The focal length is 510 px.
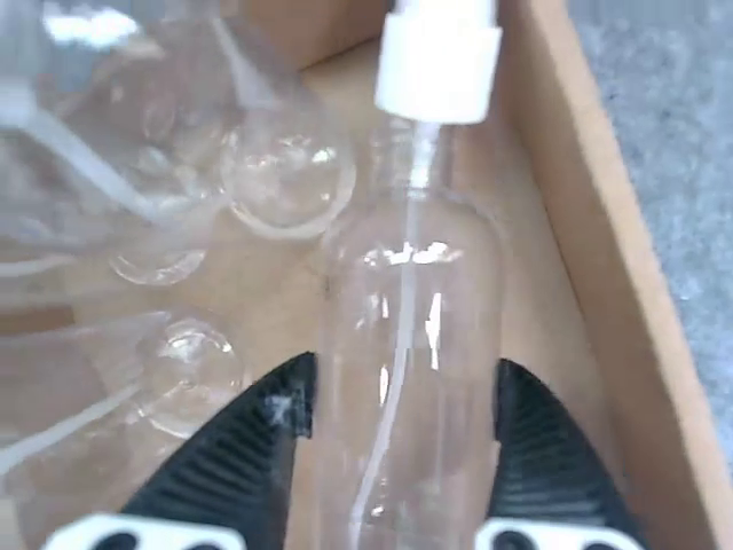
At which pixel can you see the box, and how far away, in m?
(594, 229), 0.107 m

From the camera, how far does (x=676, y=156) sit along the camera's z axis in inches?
5.26

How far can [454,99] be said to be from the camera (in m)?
0.103

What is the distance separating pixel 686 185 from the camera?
13.4 cm

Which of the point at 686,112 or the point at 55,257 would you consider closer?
the point at 686,112

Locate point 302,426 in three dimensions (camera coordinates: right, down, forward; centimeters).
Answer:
(-1.6, 3.2, 10.9)

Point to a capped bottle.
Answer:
[414, 287]

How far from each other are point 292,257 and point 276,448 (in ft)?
0.208

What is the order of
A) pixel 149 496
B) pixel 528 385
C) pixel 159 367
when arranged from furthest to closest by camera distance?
pixel 159 367 → pixel 528 385 → pixel 149 496

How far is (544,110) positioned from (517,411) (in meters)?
0.064

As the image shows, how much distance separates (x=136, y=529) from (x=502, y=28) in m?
0.121

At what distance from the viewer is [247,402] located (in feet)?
0.349

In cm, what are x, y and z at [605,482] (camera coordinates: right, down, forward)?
(3.8, 3.5, 8.8)

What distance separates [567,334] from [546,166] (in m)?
0.046

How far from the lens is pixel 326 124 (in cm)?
14.3

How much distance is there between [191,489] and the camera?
85 mm

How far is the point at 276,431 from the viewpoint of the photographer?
102 mm

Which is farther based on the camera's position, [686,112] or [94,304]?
[94,304]

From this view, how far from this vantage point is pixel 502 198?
0.138 m
